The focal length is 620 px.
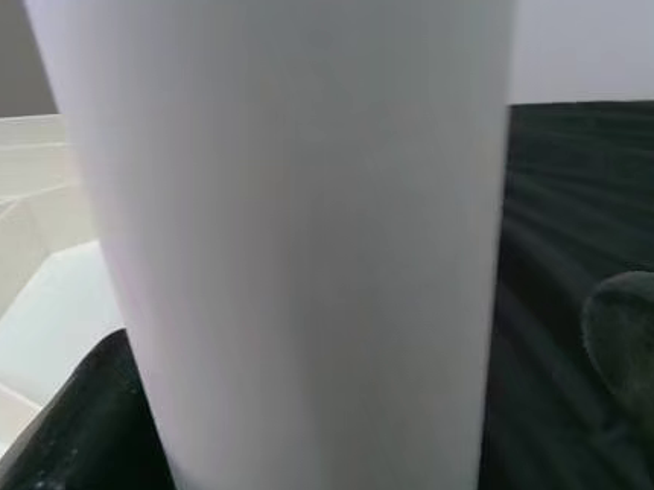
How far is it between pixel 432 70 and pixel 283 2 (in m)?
0.012

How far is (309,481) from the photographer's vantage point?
0.058m

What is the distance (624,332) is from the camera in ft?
0.271

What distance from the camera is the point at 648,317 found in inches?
3.16

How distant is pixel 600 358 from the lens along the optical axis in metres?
0.088

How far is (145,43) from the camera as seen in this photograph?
48mm

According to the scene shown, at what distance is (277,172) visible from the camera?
0.161 feet

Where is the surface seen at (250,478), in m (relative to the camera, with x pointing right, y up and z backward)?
(-0.007, -0.022, -0.059)

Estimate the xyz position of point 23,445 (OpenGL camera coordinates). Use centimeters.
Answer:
(-3.1, -2.0, -6.4)

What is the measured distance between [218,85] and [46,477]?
4.1 centimetres

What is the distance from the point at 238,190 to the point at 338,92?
11 mm

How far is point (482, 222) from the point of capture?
0.183ft

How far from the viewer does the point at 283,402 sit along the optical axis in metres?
0.054

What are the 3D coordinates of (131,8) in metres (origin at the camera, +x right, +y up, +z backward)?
(-0.014, 0.018, -0.047)

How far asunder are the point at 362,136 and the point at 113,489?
0.141 ft

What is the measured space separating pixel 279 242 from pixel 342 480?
0.024 metres

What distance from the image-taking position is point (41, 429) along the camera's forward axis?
65 millimetres
